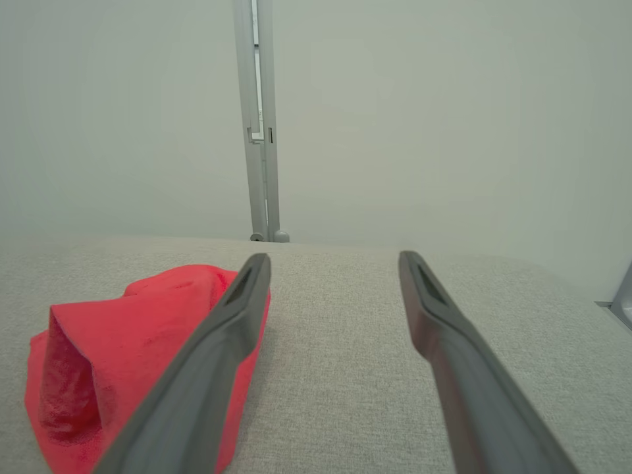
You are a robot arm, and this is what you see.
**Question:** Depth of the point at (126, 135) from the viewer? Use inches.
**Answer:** 30.7 inches.

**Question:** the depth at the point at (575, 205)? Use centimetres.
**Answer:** 77.0 centimetres, roughly.

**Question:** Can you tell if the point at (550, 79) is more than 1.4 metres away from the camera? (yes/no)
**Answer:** no

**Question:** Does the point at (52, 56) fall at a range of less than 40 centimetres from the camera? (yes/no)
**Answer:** no

